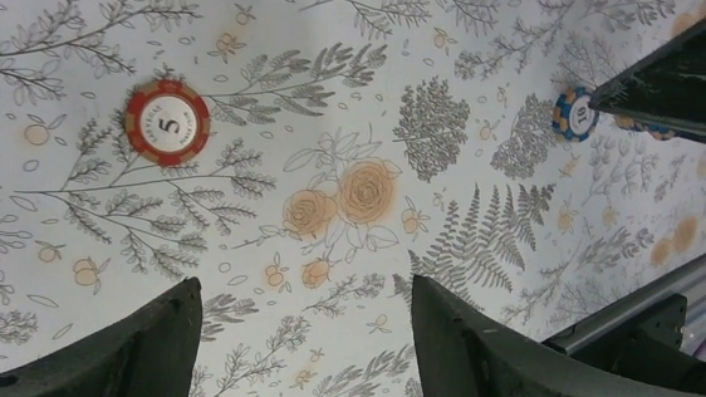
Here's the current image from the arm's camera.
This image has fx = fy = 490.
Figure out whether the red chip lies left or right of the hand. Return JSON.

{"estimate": "left"}

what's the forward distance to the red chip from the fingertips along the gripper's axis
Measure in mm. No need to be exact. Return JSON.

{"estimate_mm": 109}

